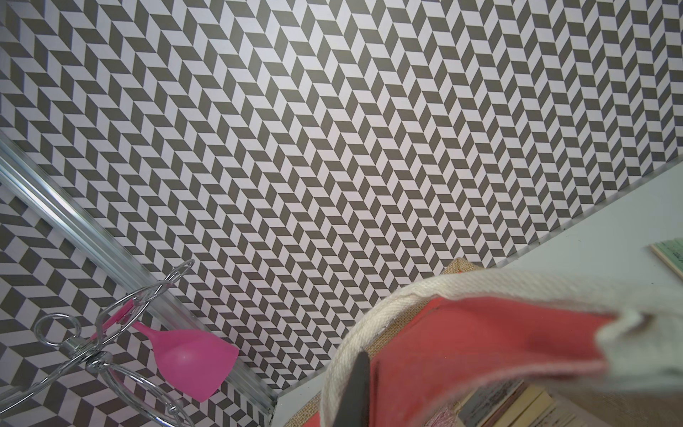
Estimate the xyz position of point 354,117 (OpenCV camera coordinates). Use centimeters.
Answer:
(-0.7, -16.9, 39.1)

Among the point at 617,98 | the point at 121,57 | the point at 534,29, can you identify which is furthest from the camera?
the point at 617,98

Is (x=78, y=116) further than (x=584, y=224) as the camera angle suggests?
No

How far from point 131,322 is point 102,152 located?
28.3 cm

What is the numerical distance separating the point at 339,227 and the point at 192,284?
302 millimetres

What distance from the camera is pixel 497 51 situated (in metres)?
0.379

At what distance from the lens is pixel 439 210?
0.454m

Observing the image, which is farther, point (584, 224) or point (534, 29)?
point (584, 224)

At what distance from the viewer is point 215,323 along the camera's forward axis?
0.485 meters

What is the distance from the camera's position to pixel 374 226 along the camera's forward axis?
0.452 meters

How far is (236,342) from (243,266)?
0.555 feet

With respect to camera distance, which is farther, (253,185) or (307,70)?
(253,185)

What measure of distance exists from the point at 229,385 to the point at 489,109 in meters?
0.699

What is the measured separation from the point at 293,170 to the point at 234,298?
0.270 m

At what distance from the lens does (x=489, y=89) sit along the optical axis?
15.58 inches

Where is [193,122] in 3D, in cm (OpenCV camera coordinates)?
(-26.0, -15.4, 37.2)

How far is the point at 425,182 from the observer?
0.435m

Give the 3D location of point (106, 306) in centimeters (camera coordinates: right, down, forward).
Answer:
(-41.4, 12.0, 38.7)

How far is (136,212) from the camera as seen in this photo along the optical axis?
406 millimetres

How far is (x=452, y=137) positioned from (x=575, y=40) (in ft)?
0.757

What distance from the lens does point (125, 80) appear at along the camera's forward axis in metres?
0.347

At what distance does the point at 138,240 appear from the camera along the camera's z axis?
16.57 inches

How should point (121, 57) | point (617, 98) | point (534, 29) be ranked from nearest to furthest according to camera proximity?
point (121, 57), point (534, 29), point (617, 98)
